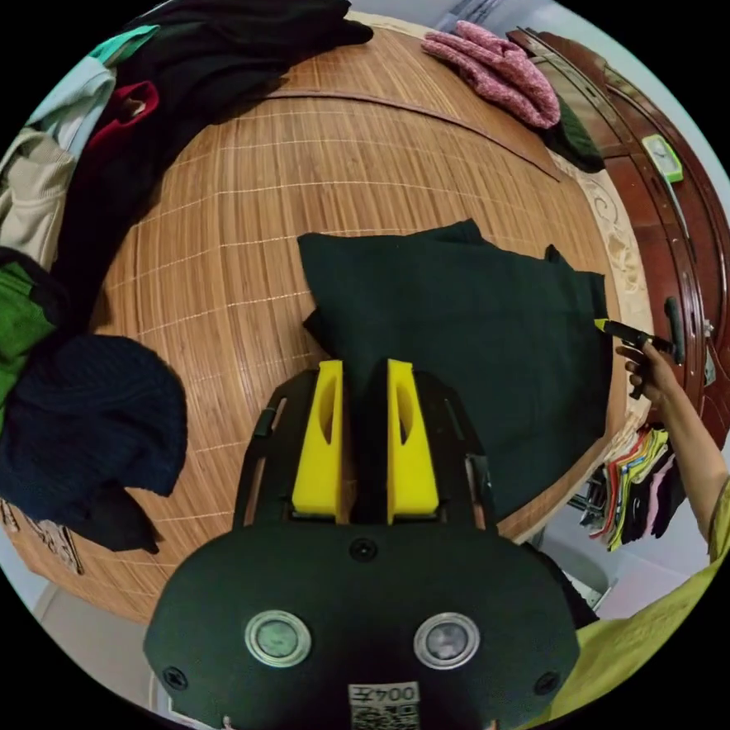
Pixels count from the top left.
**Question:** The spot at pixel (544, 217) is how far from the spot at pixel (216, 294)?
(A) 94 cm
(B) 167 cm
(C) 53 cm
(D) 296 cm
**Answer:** C

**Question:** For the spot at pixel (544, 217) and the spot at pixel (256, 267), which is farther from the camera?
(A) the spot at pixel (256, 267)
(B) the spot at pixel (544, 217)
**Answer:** B

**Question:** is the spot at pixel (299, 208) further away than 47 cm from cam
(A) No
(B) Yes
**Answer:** A

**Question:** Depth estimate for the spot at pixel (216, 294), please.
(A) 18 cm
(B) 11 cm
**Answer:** A

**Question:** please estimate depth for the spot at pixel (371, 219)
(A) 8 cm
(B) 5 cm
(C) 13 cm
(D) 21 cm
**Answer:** D

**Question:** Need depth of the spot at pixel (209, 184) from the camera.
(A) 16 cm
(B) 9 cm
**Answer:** A

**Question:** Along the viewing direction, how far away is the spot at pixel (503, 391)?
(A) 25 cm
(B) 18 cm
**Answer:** A

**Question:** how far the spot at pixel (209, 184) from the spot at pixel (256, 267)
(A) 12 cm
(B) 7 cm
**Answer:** A

